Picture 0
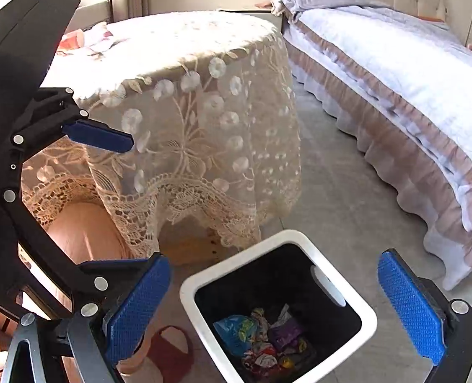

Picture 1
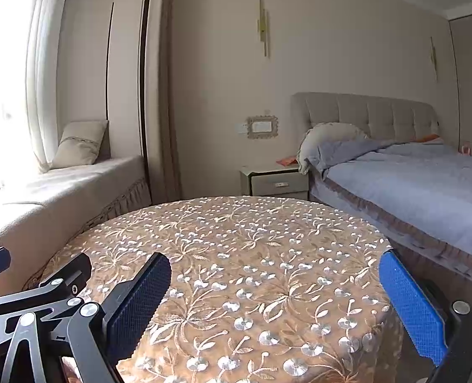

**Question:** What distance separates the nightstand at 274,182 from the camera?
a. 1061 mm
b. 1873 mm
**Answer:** b.

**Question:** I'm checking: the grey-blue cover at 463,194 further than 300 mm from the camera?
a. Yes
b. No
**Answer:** a.

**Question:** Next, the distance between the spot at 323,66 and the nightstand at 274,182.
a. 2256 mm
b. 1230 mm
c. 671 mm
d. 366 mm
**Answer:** b.

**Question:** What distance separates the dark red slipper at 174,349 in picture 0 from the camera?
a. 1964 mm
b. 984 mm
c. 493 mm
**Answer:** c.

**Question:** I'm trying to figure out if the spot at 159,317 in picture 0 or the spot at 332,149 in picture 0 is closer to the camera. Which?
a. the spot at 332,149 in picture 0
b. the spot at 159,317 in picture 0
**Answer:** b.

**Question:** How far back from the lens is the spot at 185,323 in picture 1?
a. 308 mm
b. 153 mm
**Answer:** a.

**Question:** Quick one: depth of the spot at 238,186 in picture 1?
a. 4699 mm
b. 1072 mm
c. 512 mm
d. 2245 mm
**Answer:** d.

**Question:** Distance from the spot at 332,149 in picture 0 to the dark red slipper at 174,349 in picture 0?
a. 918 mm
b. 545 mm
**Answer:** a.

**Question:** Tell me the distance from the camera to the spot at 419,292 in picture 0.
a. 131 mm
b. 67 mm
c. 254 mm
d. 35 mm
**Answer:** b.

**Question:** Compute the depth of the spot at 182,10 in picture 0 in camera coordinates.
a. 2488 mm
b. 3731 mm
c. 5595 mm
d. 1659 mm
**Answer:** d.

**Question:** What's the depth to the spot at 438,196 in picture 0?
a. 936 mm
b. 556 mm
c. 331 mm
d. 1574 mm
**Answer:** b.

